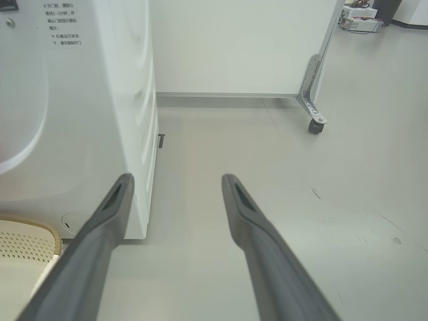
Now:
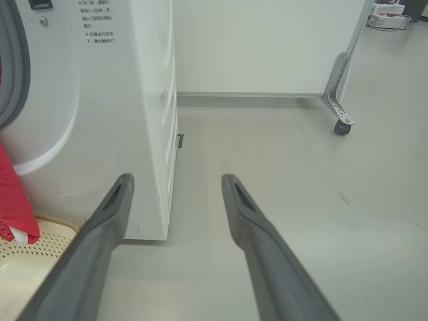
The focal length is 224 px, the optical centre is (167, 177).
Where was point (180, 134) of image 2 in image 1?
[160, 134]
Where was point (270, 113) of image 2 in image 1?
[248, 113]
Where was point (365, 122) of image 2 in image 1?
[337, 122]
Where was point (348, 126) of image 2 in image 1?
[321, 125]
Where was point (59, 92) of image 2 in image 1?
[28, 92]
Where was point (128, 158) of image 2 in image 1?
[102, 158]
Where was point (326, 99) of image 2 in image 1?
[301, 99]
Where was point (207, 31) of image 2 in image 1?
[185, 33]
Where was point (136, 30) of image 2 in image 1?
[102, 33]
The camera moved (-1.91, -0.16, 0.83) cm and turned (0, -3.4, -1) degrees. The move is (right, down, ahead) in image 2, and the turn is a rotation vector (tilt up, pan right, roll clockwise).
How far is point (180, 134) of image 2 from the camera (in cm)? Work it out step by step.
Match in image 1: (160, 134)
Lens distortion: small
Without the rotation = (160, 134) rotated by (0, 3.4, 1) degrees = (174, 134)
Parallax in x = 174 - 180 = -6 px, too small to triangulate
Estimated depth ≈ 84.5 cm
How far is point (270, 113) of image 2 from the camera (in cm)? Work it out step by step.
Match in image 1: (248, 113)
Lens distortion: small
Without the rotation = (248, 113) rotated by (0, 3.4, 1) degrees = (265, 113)
Parallax in x = 265 - 270 = -5 px, too small to triangulate
Estimated depth ≈ 91.2 cm
